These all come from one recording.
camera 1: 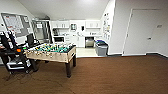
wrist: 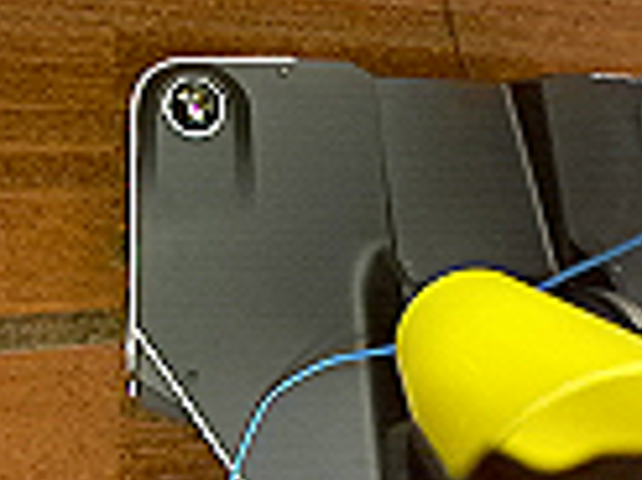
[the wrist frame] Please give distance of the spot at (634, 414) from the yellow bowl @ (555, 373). About 5 cm.
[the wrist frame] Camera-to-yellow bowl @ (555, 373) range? About 12 cm.
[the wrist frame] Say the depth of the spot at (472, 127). About 53 cm.
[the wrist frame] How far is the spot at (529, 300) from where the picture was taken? About 18 cm.
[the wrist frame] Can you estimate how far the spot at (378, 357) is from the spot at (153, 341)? About 19 cm.
